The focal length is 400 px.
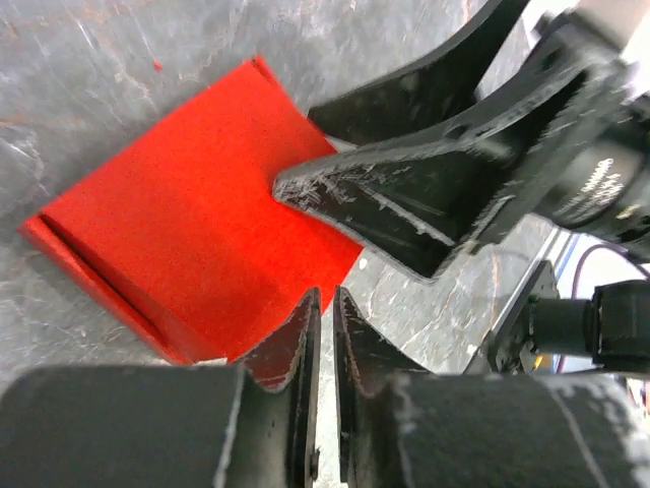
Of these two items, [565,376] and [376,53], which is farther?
[376,53]

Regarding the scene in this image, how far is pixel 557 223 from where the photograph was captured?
181 mm

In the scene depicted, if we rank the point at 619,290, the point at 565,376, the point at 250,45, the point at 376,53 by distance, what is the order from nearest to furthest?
1. the point at 565,376
2. the point at 250,45
3. the point at 376,53
4. the point at 619,290

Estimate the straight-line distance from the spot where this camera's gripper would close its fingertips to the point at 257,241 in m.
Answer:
0.040

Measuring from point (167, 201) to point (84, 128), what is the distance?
0.053 metres

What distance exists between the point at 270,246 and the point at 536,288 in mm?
406

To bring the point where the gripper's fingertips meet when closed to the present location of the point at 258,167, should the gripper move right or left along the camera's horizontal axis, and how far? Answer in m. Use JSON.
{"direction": "left", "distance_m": 0.030}

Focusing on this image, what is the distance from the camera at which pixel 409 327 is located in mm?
309

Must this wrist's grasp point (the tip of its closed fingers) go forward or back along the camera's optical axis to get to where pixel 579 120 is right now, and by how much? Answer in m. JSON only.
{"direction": "back", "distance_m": 0.031}

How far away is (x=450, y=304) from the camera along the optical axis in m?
0.353

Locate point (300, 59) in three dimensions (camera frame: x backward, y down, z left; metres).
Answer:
(-0.250, -0.117, 0.020)

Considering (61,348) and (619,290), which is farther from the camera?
(619,290)

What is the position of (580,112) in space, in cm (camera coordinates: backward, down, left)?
(-11.6, -3.9, -7.4)

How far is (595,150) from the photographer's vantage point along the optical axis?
15.4 cm

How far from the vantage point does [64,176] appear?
159 mm

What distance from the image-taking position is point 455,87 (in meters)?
0.201

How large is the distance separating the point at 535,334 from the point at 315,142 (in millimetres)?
357

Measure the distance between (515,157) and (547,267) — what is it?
429 millimetres

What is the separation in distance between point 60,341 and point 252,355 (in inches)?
4.42

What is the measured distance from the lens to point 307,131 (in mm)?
198

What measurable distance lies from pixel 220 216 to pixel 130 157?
1.56 inches

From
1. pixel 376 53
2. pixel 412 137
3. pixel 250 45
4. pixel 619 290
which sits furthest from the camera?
pixel 619 290

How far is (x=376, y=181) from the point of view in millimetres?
159

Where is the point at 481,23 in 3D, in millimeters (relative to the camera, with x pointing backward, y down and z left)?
(-181, -101, -69)

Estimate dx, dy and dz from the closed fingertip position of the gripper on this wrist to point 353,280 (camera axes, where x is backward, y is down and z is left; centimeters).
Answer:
(-12.1, 0.4, -1.8)

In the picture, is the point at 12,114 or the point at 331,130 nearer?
the point at 12,114

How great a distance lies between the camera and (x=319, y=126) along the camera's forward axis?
225mm
